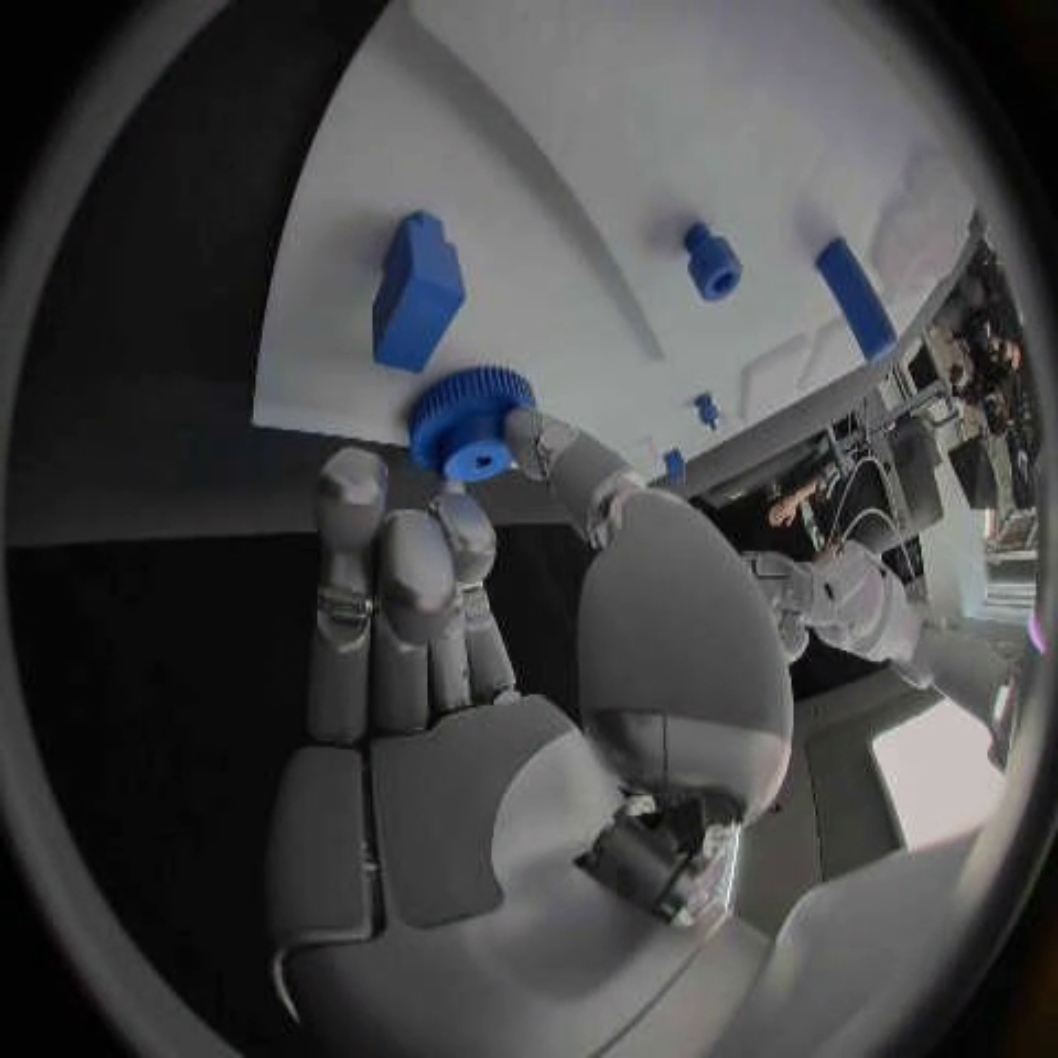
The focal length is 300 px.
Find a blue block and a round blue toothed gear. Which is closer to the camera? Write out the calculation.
Blue block: pixel (419, 292), depth ≈ 4.7 cm
Round blue toothed gear: pixel (457, 428), depth ≈ 11.5 cm
Compare the depths: 4.7 < 11.5
Closer: blue block
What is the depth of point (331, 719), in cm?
6.5
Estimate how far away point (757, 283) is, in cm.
8.4
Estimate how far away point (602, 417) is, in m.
0.17
